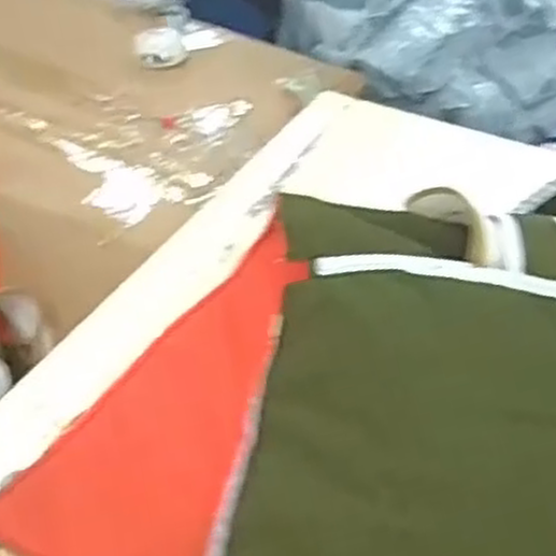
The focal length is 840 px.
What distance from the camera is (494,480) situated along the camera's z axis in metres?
0.433

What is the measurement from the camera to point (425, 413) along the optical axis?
0.460 m

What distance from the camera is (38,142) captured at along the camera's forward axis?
822mm

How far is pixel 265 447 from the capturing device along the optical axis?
45.6 centimetres

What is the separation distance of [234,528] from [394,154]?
0.408m

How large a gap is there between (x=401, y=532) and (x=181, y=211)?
1.210 ft

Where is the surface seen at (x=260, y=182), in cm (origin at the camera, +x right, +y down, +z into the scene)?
(-1.3, -7.9, 70.5)

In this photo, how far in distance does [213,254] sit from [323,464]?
0.735ft

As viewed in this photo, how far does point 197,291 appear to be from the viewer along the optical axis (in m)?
0.593

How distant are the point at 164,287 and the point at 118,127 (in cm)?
27.8

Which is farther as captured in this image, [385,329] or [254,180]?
[254,180]

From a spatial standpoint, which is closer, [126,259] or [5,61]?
[126,259]

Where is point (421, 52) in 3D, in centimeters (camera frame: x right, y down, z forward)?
(16.1, -25.2, 92.3)

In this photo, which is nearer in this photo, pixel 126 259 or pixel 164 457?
pixel 164 457

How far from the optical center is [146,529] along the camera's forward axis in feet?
1.452

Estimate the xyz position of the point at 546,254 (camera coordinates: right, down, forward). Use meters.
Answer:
(0.181, -0.016, 0.545)

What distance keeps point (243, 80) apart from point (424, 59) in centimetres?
20.5

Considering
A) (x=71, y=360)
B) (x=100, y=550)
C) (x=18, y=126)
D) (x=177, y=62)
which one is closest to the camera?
(x=100, y=550)

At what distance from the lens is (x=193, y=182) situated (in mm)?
797

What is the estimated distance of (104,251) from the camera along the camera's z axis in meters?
0.683

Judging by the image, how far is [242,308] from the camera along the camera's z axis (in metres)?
0.575

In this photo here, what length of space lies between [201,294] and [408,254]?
14.7 cm

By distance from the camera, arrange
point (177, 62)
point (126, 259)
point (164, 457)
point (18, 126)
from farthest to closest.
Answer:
point (177, 62)
point (18, 126)
point (126, 259)
point (164, 457)
